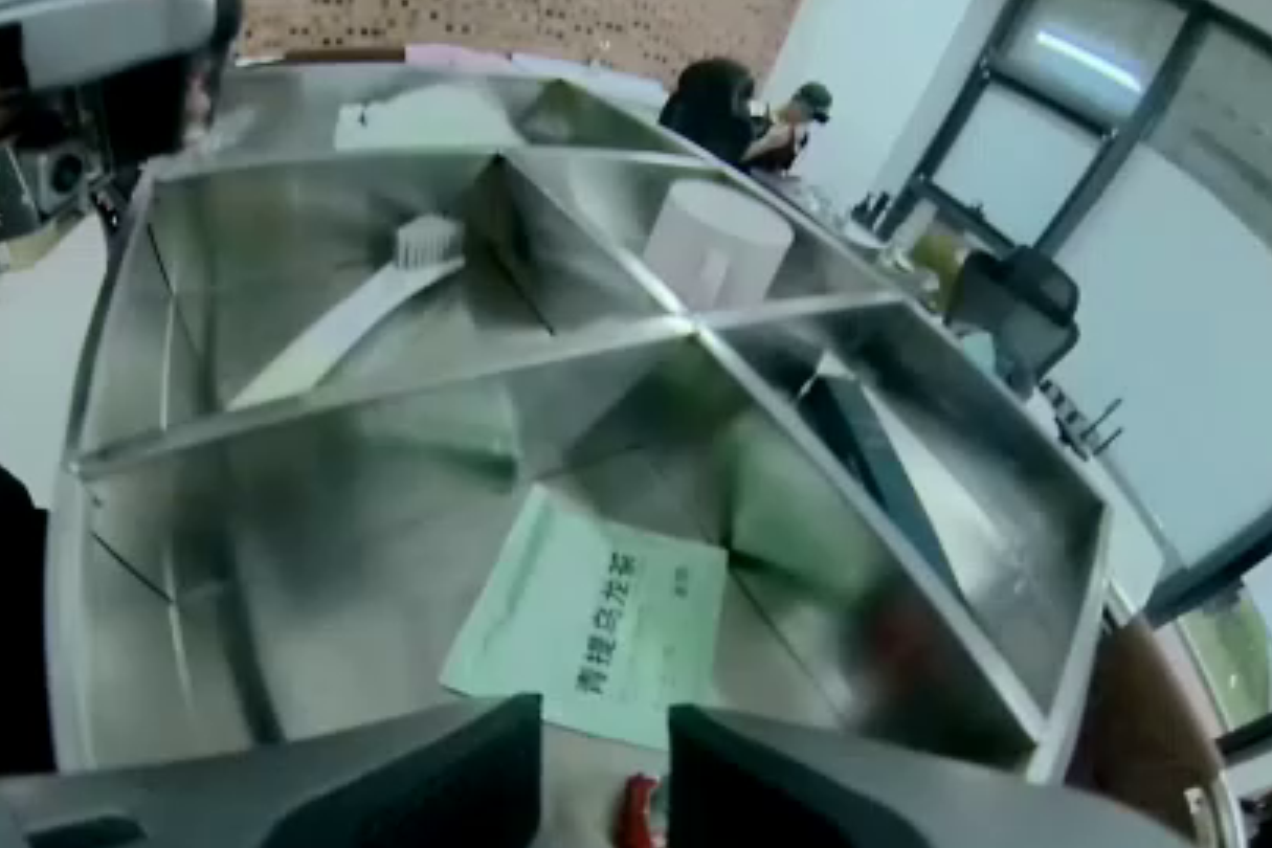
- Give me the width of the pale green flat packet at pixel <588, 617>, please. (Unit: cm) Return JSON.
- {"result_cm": 9}
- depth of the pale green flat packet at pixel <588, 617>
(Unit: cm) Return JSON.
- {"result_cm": 17}
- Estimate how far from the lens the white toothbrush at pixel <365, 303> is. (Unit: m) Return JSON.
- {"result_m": 0.23}
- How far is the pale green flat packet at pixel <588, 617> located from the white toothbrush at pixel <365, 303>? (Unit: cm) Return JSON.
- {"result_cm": 20}
